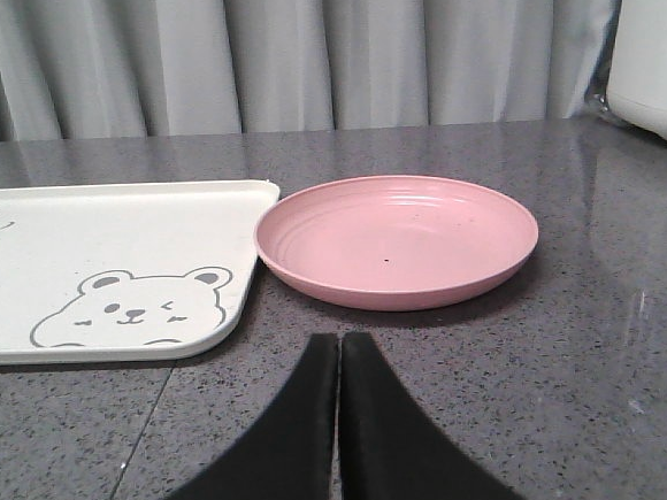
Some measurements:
the surface at (179, 138) distance from lens	77.4 centimetres
estimated depth of the surface at (359, 214)	46.6 centimetres
camera-to-surface at (71, 189) distance	55.0 centimetres
the surface at (661, 458) camera depth	24.1 centimetres
spatial distance the surface at (359, 214) to the surface at (179, 138)	40.4 centimetres
